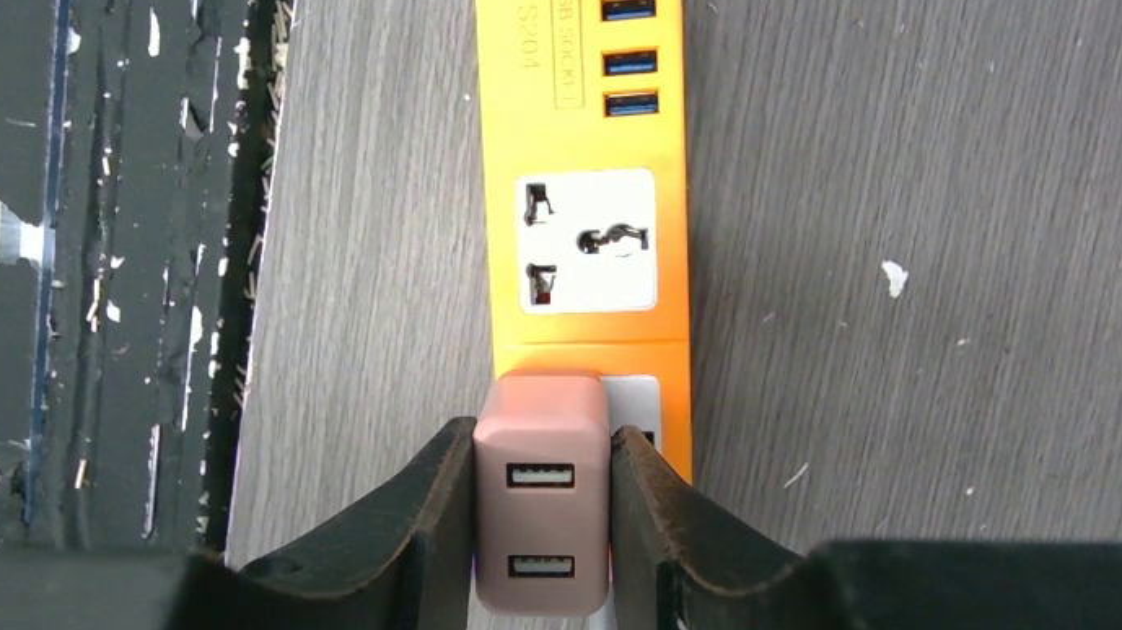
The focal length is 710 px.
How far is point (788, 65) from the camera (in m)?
0.200
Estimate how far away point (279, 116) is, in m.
0.218
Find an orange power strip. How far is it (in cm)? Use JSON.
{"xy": [580, 15], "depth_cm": 16.2}
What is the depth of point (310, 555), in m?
0.077
